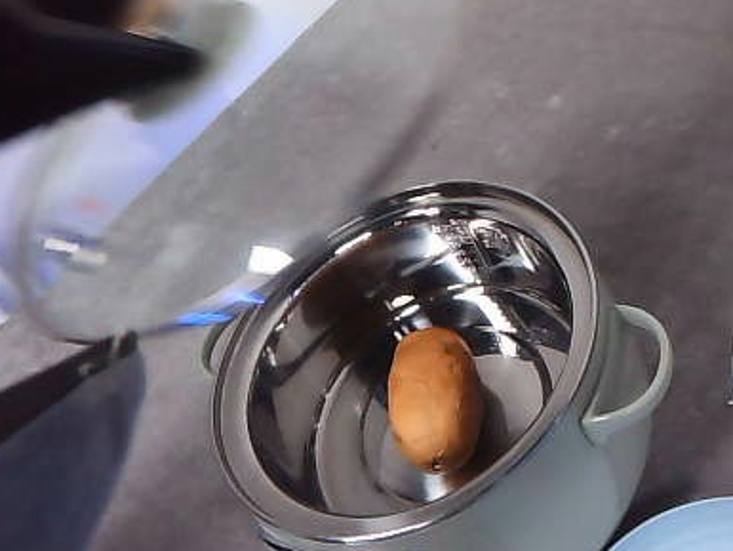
Placing cropped thumbnails of the potato at pixel <435, 380> and the lid at pixel <109, 262> side by side in their original left-to-right order, which would be at the left end, the lid at pixel <109, 262> or the potato at pixel <435, 380>?
=> The lid
After rotating the image 360 degrees, does the potato at pixel <435, 380> appear to the left of the lid at pixel <109, 262>?
=> No
